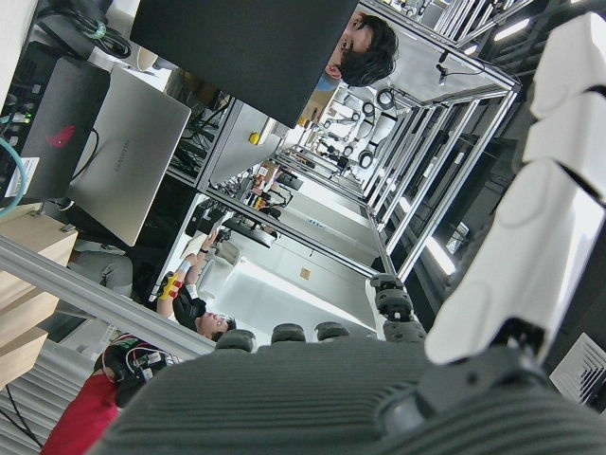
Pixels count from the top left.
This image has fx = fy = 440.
the point at x=40, y=174 minus the point at x=358, y=427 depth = 706 millimeters
the point at x=192, y=68 observed depth = 697 millimeters
dist the point at x=129, y=20 to the point at x=40, y=174 = 331 millimeters
closest between the point at x=129, y=20 and the point at x=169, y=17 = the point at x=169, y=17
